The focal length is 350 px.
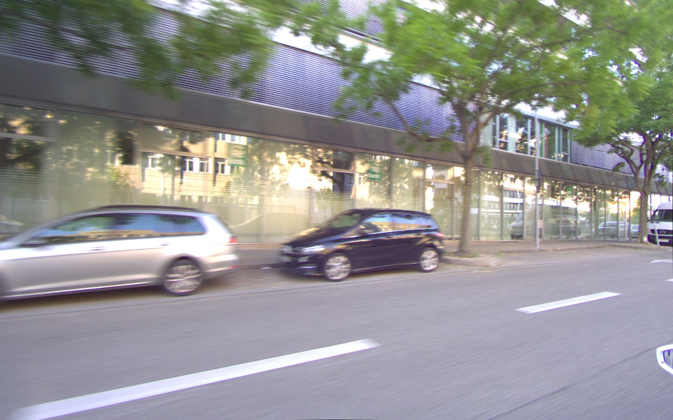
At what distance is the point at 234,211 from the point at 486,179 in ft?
42.9

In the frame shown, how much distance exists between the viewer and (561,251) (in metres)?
13.8

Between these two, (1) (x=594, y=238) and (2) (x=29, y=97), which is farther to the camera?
(1) (x=594, y=238)

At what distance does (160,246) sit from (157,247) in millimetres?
59

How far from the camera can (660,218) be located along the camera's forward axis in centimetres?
1883

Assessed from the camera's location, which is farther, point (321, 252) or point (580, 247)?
point (580, 247)

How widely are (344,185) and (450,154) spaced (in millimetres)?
5131

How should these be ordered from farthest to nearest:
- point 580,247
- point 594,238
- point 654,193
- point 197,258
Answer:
point 654,193
point 594,238
point 580,247
point 197,258

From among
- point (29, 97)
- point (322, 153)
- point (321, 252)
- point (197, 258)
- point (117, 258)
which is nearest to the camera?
point (117, 258)

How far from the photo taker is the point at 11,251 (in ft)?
15.8

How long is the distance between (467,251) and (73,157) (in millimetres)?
11576

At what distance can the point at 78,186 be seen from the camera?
918 centimetres

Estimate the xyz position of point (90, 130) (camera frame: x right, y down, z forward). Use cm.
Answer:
(-689, -220, 956)

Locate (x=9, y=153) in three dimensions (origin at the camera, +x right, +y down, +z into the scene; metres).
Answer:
(-11.02, -1.90, 11.54)

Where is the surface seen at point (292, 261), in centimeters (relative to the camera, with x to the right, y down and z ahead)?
(-101, 103, 755)

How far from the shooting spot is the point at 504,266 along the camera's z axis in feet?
32.1

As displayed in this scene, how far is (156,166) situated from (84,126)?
6.51 feet

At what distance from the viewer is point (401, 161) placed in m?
15.1

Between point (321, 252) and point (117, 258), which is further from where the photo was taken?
point (321, 252)

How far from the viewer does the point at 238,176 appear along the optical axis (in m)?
11.6

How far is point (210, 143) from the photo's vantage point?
1184cm

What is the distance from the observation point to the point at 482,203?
1778 centimetres

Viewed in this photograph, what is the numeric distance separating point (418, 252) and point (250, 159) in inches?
254
